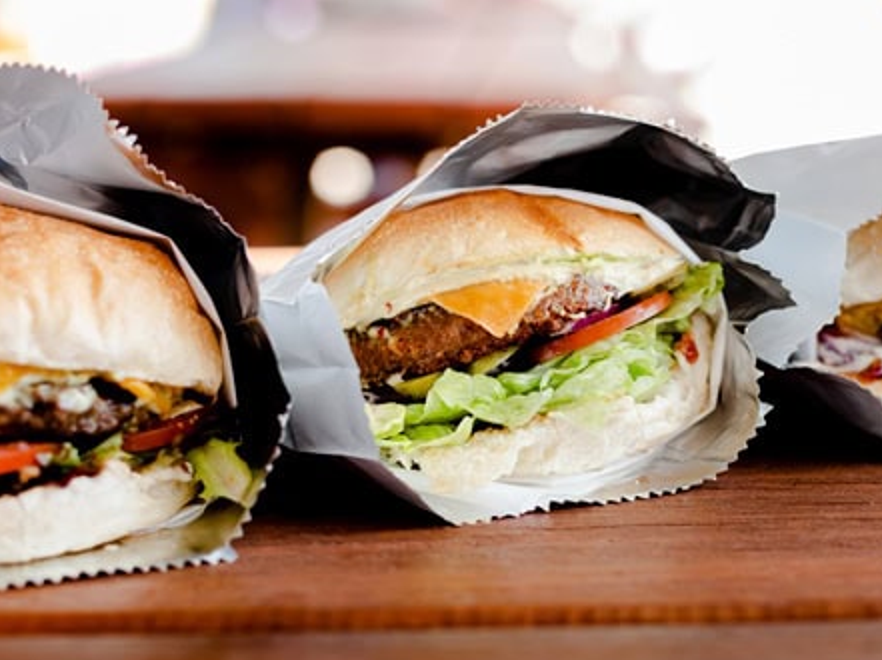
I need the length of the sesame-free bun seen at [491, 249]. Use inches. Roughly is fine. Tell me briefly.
Probably 4 inches.
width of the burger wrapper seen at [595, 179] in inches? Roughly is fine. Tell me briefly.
roughly 6 inches
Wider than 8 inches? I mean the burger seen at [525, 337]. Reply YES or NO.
NO
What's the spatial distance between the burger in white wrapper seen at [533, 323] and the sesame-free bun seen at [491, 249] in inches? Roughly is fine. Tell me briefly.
Best guess: 1 inch.
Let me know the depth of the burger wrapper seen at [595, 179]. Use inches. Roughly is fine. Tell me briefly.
The burger wrapper seen at [595, 179] sits about 24 inches away.
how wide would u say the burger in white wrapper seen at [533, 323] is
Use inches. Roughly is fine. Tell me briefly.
The burger in white wrapper seen at [533, 323]: about 5 inches.
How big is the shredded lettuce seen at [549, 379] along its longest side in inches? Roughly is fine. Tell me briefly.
Maybe 4 inches.
